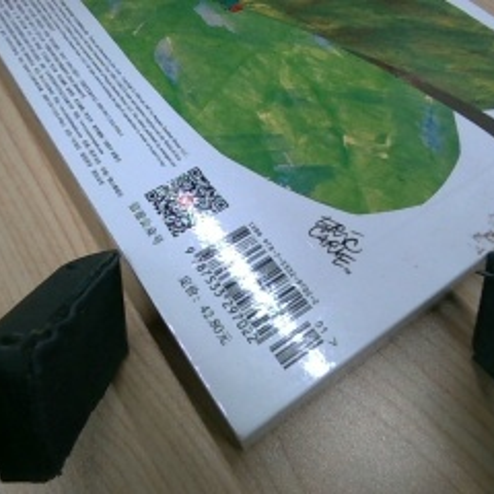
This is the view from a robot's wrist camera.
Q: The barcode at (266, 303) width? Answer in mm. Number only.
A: 13
